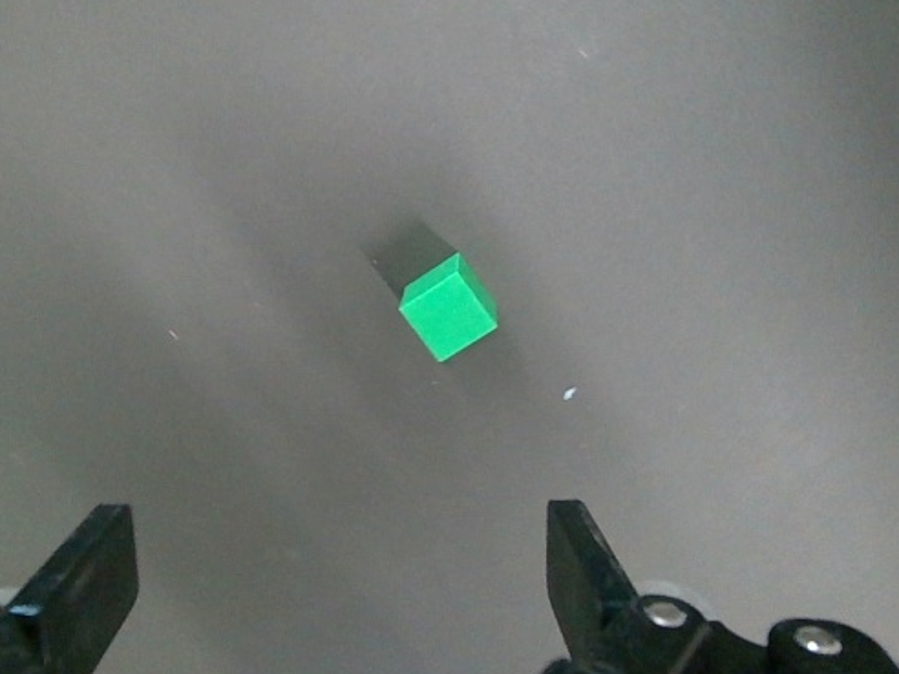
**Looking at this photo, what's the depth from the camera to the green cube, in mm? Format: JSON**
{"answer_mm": 358}

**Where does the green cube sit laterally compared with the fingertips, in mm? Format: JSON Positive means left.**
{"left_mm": -41}

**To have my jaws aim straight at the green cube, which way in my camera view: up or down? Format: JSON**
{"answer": "up"}

